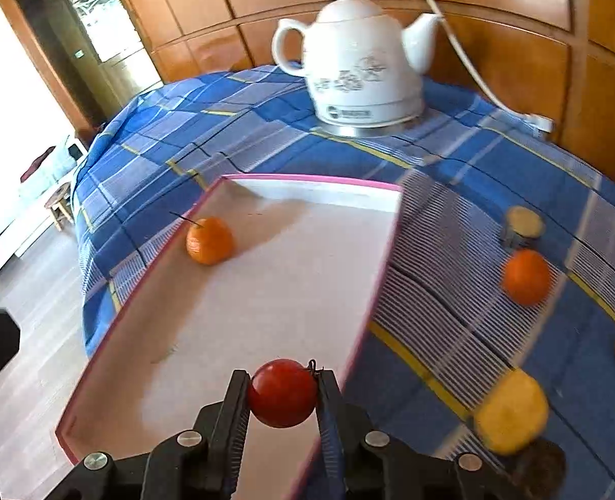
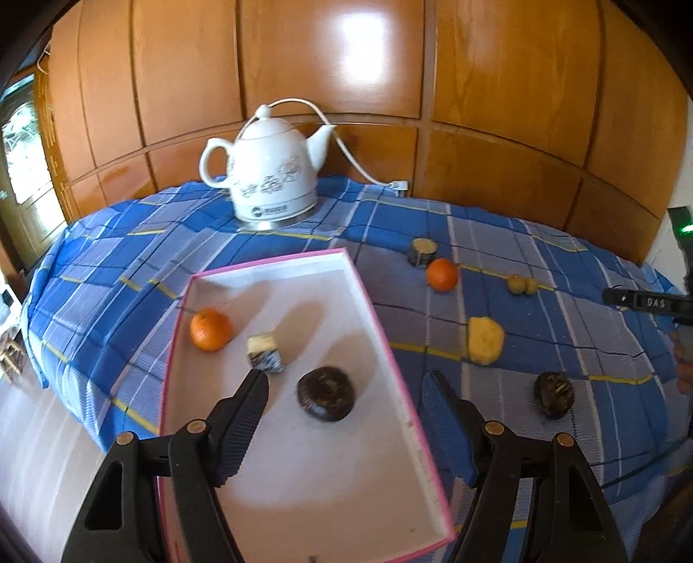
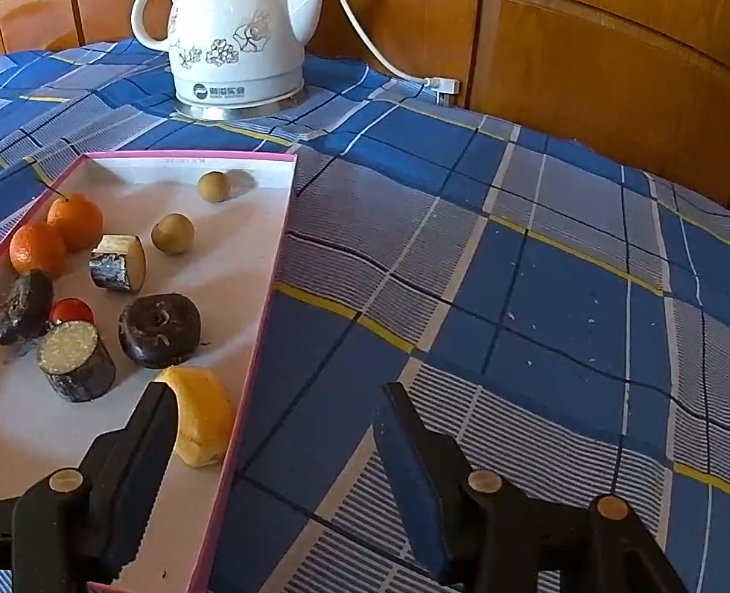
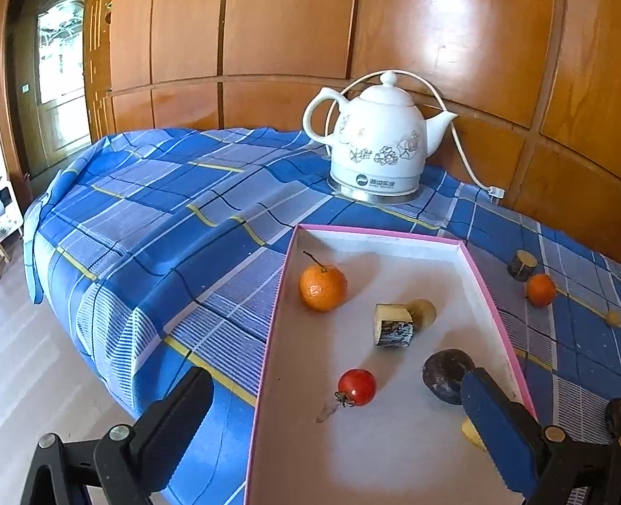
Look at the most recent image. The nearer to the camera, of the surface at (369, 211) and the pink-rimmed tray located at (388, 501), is the pink-rimmed tray located at (388, 501).
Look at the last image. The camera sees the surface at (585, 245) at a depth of 0.426 metres.
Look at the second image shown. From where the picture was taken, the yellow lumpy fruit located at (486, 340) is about 0.222 metres away.
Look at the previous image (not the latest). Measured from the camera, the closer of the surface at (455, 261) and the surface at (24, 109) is the surface at (455, 261).
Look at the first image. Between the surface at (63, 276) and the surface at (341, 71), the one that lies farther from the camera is the surface at (63, 276).
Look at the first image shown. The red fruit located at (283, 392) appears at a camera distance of 0.098 metres.
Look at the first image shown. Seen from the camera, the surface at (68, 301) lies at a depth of 1.146 metres.
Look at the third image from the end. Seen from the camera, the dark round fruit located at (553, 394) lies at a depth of 0.174 metres.
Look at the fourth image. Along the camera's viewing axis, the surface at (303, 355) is 0.218 metres out.
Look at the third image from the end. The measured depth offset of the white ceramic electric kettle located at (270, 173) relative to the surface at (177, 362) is 0.140 metres.
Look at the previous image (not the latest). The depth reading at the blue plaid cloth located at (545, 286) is 0.308 metres.
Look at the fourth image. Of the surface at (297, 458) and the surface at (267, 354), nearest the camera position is the surface at (297, 458).
